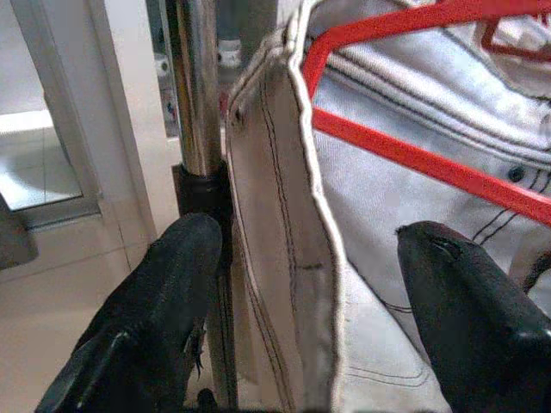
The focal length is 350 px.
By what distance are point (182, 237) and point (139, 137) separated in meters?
0.65

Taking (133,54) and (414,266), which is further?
(133,54)

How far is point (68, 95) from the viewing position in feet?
2.91

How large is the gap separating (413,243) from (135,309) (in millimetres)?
69

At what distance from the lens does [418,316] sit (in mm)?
88

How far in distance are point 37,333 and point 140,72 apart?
0.71 meters

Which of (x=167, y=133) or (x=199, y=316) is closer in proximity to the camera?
(x=199, y=316)

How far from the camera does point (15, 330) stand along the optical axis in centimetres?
86.2

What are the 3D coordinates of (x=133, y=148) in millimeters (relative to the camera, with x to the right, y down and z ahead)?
(-309, -128, 727)

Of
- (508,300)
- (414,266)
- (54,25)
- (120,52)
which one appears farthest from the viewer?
(54,25)

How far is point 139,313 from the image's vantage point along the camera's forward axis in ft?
0.20

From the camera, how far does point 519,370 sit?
5.9cm

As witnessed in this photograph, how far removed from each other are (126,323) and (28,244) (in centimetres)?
114.0

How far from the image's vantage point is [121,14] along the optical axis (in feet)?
1.77

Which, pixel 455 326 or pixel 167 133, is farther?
pixel 167 133

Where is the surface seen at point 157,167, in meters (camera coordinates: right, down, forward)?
(-0.256, -0.088, 0.727)

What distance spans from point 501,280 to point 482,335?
12 millimetres

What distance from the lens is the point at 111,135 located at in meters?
0.95

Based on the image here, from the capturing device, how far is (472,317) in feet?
0.22

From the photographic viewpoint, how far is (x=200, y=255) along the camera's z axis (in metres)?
0.08

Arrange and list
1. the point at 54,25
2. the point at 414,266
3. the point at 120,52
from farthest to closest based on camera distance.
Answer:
the point at 54,25, the point at 120,52, the point at 414,266

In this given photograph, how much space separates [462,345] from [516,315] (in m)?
0.01

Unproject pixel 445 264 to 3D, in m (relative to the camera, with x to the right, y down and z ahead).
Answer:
(0.036, 0.012, 0.076)
